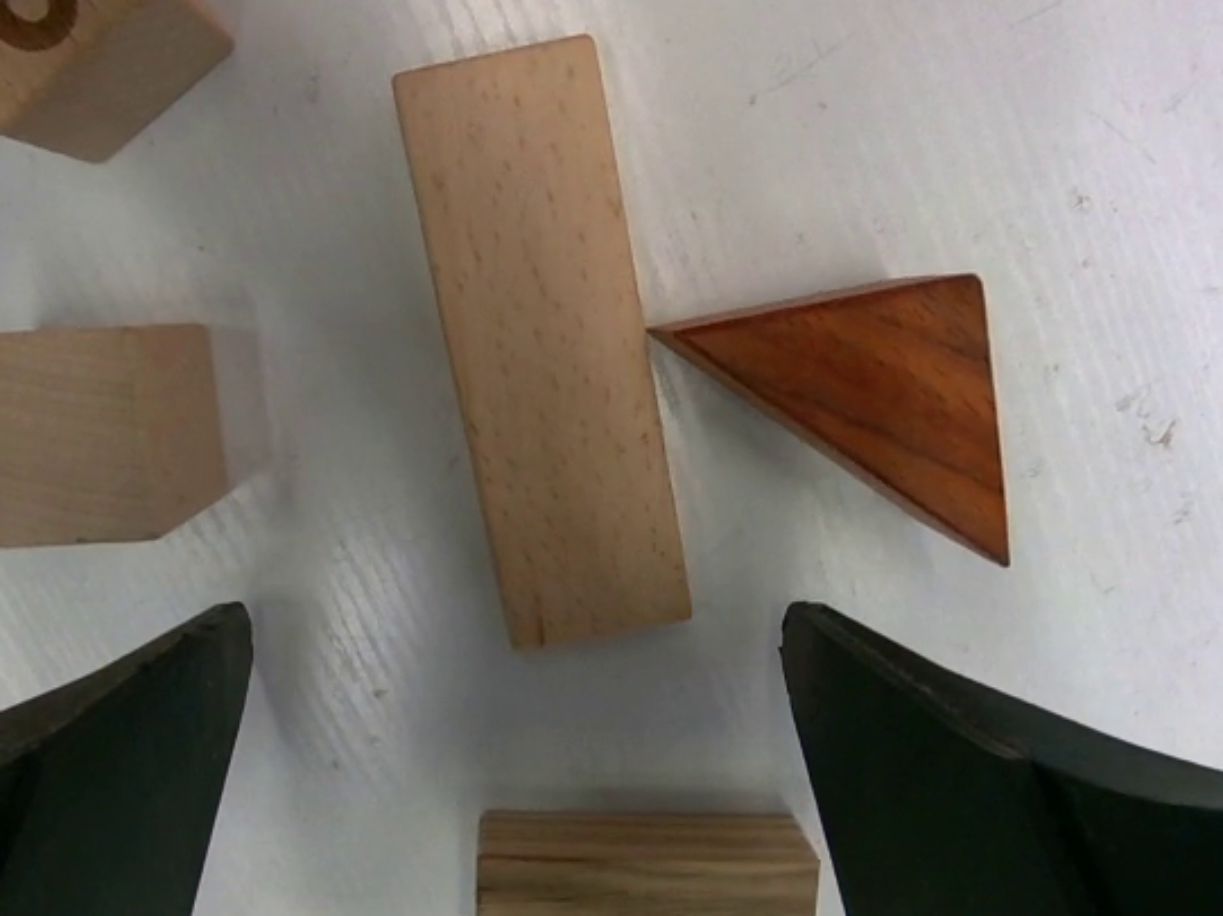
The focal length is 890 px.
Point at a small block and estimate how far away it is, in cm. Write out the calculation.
Location: (643, 903)
Endpoints: (475, 906), (814, 910)
Apparent size = sqrt((814 - 475)**2 + (910 - 906)**2) = 339 px
True size ~ 5.9 cm
Depth = focal length * true size / apparent size = 890 * 5.9 / 339 = 15.5 cm
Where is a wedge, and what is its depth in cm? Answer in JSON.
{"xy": [873, 401], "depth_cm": 12.2}
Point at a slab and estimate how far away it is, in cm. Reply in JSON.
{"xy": [541, 344], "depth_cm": 13.4}
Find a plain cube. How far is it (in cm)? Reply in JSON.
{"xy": [71, 437], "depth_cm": 12.2}
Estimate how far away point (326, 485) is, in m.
0.153
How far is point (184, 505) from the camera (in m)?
0.133
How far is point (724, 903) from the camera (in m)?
0.154
